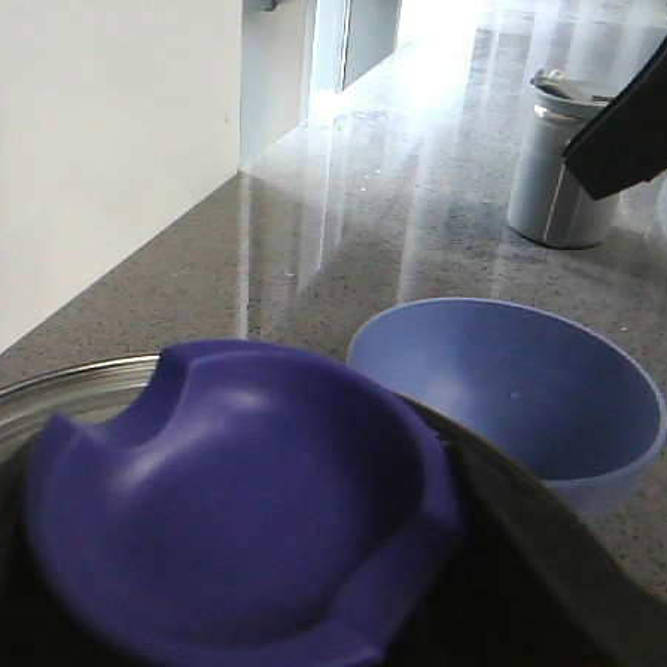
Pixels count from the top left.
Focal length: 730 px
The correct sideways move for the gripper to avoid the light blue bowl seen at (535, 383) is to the left.
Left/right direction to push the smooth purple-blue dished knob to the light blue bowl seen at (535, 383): right.
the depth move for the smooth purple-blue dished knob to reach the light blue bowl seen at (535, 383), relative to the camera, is farther
